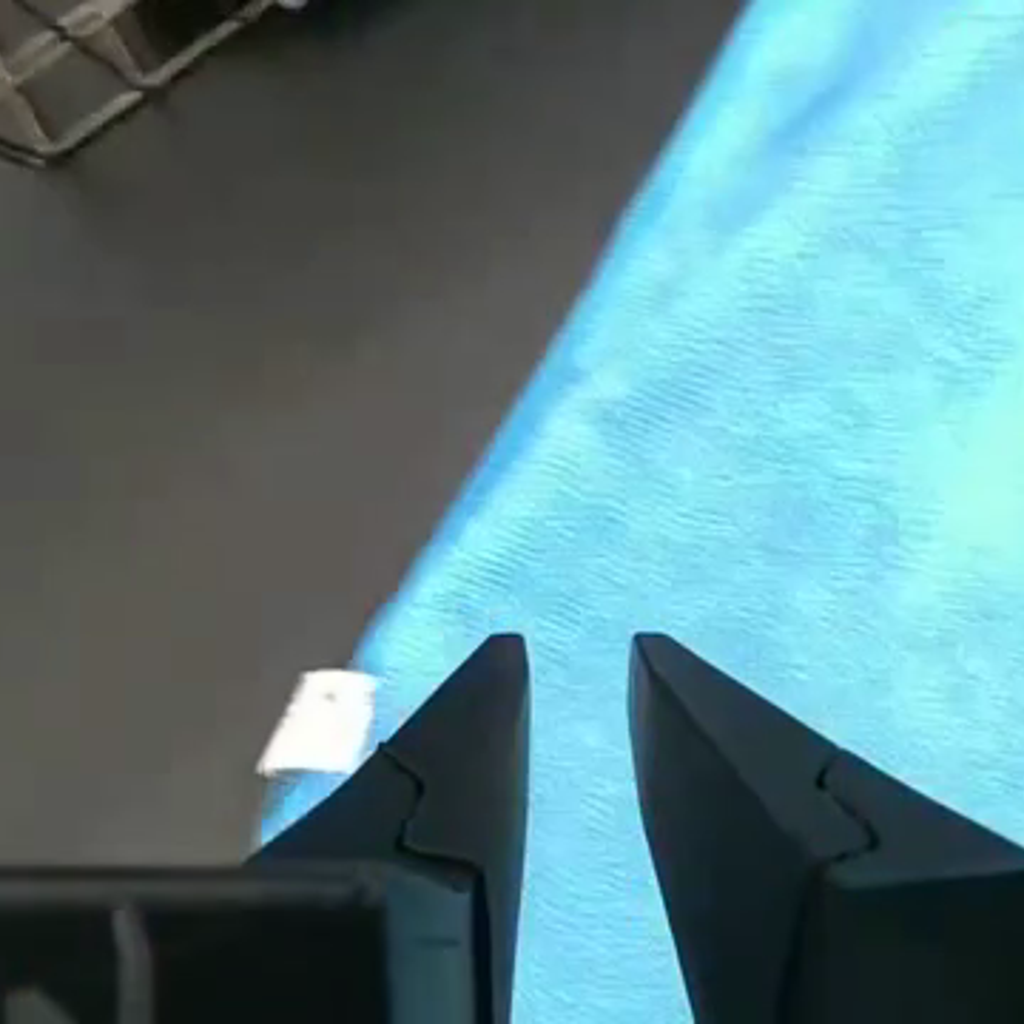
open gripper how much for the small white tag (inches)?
0.8 in

